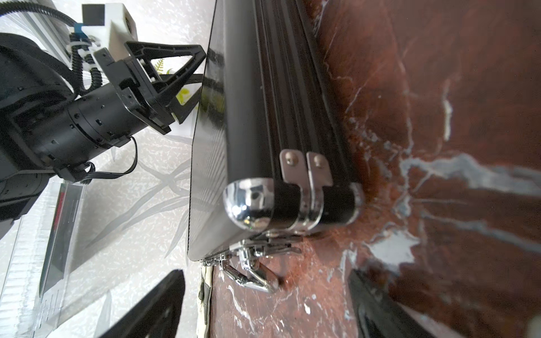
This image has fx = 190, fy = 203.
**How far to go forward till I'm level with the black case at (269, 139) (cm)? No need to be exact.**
about 1 cm

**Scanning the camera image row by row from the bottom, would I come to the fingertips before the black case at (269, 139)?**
yes

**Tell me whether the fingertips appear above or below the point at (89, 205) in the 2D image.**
below

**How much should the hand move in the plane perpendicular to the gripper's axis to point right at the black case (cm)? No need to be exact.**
right: 0 cm, then up: 6 cm

